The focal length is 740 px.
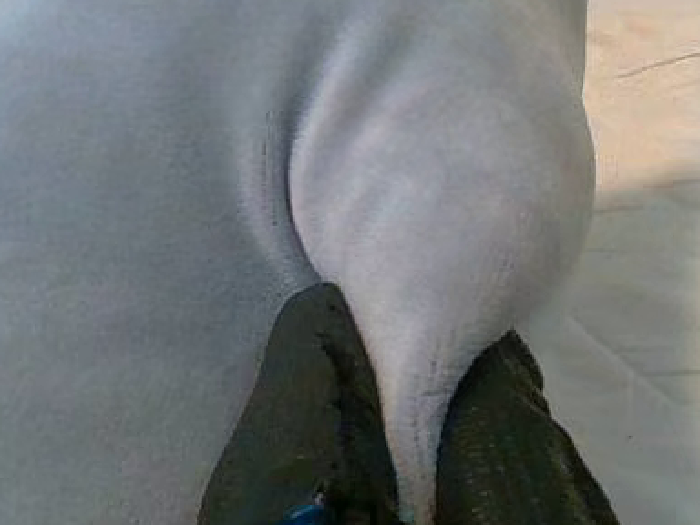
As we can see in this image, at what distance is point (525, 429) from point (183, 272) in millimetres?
54

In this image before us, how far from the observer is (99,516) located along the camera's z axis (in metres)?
0.085

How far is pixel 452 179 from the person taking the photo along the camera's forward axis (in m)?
0.087

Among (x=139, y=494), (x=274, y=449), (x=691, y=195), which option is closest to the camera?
(x=274, y=449)

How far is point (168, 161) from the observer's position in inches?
4.24

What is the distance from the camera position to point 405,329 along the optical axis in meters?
0.074

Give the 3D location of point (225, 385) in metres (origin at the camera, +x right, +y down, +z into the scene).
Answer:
(-0.016, 0.016, 0.095)

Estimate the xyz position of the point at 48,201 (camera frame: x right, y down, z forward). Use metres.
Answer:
(-0.043, -0.009, 0.103)

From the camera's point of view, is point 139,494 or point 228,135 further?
point 228,135

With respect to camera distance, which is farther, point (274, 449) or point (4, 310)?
point (4, 310)

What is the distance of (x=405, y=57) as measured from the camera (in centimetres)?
10.8

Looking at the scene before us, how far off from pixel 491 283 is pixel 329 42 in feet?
0.178

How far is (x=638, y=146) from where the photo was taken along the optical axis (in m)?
0.457

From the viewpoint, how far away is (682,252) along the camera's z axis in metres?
0.376

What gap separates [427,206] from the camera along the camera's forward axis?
85 millimetres

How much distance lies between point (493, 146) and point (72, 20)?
69mm

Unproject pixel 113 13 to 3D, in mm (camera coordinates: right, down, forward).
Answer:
(-37, -39, 116)

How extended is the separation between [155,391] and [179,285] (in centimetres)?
1.5

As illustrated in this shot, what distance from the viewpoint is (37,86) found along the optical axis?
109 millimetres

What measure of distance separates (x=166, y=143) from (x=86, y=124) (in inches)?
0.48

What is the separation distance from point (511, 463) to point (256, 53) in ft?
0.251

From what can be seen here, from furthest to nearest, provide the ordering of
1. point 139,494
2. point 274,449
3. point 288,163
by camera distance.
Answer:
point 288,163 > point 139,494 > point 274,449
